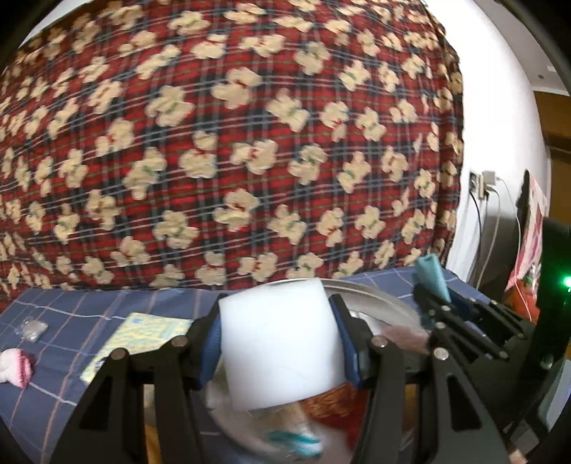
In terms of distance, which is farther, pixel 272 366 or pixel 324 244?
pixel 324 244

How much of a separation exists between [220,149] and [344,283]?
285mm

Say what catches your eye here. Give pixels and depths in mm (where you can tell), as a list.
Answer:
- small clear packet (34, 328)
- white foam block (281, 339): 89 mm
- teal scrap (293, 441)
- red plaid blanket (228, 142): 313 mm

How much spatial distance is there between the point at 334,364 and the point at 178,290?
0.370m

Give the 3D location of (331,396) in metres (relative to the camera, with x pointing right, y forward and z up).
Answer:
(0.046, 0.156, -0.135)

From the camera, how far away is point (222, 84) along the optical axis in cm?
26.8

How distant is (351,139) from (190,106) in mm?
299

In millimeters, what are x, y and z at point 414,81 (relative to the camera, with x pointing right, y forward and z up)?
(332, 344, 397)

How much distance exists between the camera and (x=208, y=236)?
364 mm

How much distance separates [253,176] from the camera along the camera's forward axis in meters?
0.347

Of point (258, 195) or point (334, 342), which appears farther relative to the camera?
point (258, 195)

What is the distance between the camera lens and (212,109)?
0.282m

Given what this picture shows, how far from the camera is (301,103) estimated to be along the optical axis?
0.323 meters

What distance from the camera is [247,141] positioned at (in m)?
0.322

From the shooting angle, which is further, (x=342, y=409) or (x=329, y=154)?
(x=329, y=154)

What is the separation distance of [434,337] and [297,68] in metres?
0.412

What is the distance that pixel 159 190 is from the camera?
0.307 meters

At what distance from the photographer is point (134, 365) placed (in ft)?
0.203
